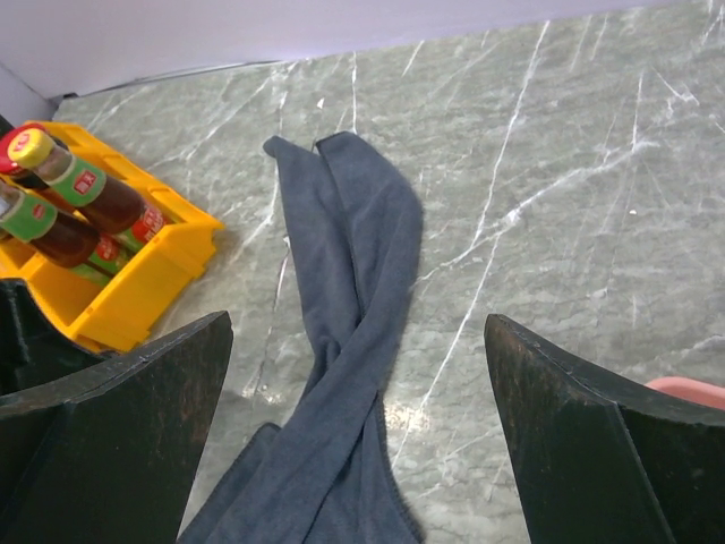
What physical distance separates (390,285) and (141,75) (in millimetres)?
599

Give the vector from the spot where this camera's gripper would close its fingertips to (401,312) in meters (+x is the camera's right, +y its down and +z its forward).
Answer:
(0.033, 0.020, 0.252)

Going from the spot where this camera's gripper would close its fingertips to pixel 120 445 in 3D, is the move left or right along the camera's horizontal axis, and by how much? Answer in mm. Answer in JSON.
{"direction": "left", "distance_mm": 44}

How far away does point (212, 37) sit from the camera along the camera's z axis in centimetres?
62.9

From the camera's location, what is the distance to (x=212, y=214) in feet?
1.76

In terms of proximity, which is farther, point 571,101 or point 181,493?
point 571,101

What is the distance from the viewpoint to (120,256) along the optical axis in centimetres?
46.7

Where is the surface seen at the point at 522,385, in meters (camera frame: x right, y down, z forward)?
(0.038, 0.029, 0.111)

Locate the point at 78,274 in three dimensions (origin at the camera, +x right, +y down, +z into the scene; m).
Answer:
(-0.298, 0.005, 0.450)

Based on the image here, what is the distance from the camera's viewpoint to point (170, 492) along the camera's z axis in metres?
0.11

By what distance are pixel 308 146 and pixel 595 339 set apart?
1.231 feet

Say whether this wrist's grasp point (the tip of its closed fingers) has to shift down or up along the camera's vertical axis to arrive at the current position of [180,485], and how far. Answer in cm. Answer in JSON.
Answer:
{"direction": "down", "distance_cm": 3.7}

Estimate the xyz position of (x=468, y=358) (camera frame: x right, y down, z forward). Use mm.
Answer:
(82, 75, 375)

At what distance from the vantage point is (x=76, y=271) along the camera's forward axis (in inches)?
17.52

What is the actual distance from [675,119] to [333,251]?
35.0cm

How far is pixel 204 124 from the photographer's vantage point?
616 mm

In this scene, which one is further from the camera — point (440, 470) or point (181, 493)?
point (440, 470)

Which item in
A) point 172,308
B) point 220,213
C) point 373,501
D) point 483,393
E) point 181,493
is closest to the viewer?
point 181,493

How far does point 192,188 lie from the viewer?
1.852 feet

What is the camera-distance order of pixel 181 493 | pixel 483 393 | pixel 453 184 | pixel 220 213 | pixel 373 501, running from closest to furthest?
pixel 181 493 < pixel 373 501 < pixel 483 393 < pixel 453 184 < pixel 220 213

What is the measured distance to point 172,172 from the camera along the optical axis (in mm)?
589

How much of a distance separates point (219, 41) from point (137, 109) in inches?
6.68

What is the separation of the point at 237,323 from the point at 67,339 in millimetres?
177

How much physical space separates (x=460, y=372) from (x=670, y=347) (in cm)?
16.0

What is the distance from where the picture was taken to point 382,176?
0.47 metres

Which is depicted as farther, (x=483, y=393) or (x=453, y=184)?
(x=453, y=184)

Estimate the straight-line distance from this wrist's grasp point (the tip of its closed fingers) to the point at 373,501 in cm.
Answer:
24.3
